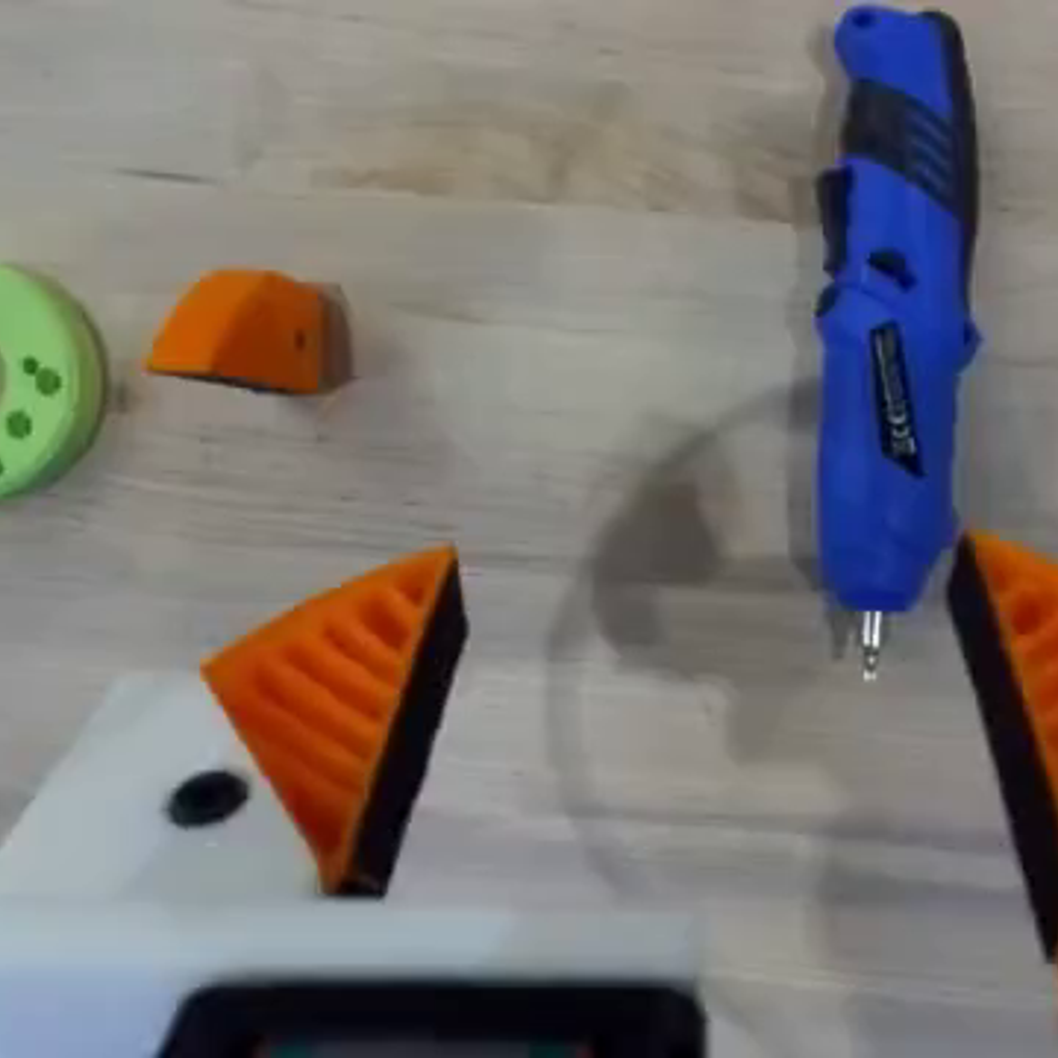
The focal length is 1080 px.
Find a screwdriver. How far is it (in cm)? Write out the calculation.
Location: (900, 339)
Edge pixels: (824, 344), (980, 342)
Size in the image = sqrt((980 - 824)^2 + (344 - 342)^2) = 156 px
True size: about 5.3 cm
Distance = focal length * true size / size in the image = 1080 * 5.3 / 156 = 36.7 cm
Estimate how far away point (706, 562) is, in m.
0.40
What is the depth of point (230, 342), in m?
0.33
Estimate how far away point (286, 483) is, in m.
0.41
